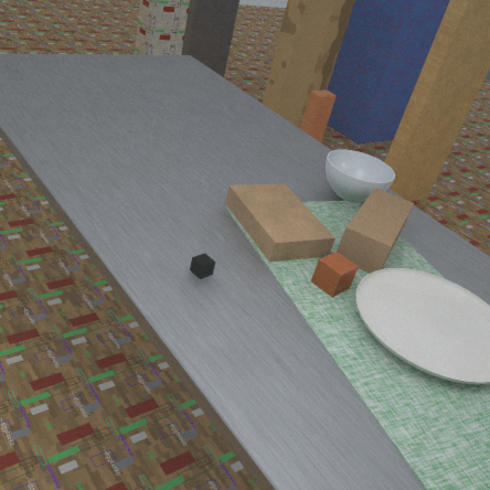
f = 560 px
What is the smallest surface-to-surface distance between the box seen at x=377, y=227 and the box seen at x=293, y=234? 10 mm
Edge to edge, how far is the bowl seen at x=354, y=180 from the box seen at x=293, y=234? 113 mm
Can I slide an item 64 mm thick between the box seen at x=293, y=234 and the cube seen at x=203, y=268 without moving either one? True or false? true
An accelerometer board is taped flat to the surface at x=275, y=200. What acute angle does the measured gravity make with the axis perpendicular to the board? 0°
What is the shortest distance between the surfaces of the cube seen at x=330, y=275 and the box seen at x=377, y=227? 54 mm
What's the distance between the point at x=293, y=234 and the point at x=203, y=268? 181 mm
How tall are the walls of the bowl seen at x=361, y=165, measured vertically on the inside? 68 mm
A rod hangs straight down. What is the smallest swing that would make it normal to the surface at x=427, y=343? 0°
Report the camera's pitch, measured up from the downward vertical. 57°
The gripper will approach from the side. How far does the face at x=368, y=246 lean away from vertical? 0°
